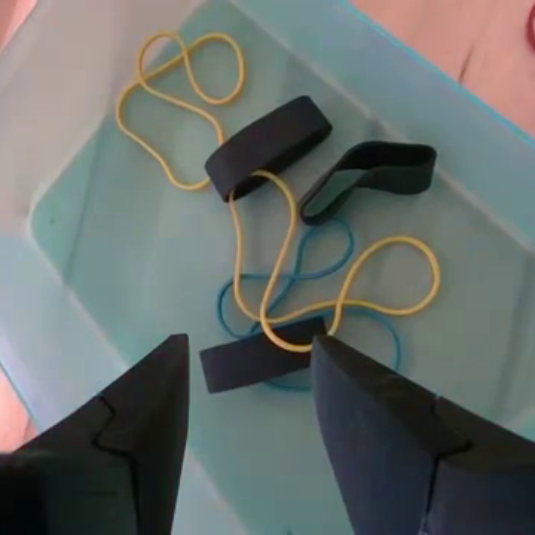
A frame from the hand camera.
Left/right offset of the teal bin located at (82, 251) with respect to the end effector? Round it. left 3 inches
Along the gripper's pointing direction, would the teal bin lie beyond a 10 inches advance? no
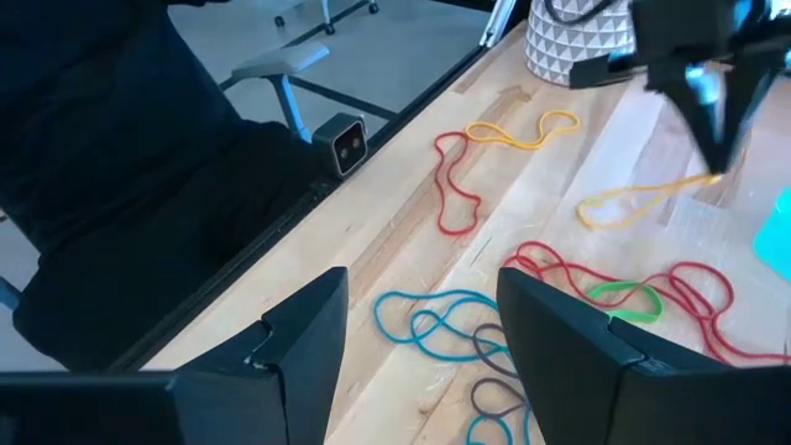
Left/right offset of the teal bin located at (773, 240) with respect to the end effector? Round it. right 11 inches
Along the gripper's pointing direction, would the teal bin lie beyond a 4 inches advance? yes
